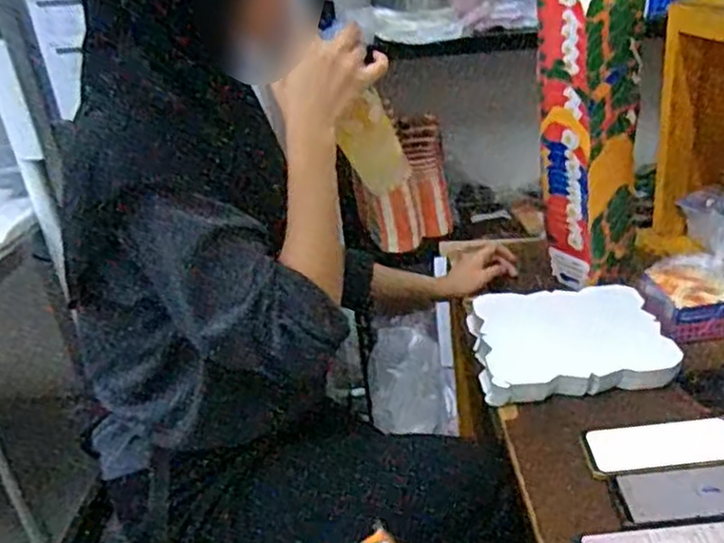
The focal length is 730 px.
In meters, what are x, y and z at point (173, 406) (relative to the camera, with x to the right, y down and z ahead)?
(-0.200, 0.148, 0.809)

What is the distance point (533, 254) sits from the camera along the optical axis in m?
1.164

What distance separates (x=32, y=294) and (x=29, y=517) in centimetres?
48.1

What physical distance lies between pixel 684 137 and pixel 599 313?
1.316ft

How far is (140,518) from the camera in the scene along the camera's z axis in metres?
0.827

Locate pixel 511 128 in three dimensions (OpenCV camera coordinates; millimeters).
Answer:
(402, -376, 1949)

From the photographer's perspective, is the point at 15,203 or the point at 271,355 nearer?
the point at 271,355

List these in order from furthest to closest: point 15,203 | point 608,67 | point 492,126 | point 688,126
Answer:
1. point 492,126
2. point 15,203
3. point 688,126
4. point 608,67

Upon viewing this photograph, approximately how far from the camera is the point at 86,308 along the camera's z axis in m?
0.810

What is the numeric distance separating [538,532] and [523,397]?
0.211 m

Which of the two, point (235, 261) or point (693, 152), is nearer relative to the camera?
point (235, 261)

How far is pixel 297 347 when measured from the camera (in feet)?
2.380

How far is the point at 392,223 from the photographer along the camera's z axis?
1.765 metres

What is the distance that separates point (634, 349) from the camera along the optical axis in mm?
896

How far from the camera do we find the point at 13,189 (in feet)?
5.742

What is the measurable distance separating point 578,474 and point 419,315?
1053 millimetres

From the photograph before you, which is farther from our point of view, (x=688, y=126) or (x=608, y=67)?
(x=688, y=126)

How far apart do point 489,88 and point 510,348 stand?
113.4 centimetres

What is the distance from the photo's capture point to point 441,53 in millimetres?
1813

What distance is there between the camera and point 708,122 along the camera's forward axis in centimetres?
118.3

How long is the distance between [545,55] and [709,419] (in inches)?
20.69

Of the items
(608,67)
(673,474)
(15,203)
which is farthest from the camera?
(15,203)

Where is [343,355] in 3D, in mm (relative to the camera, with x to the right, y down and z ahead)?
(-45, 234, 2028)
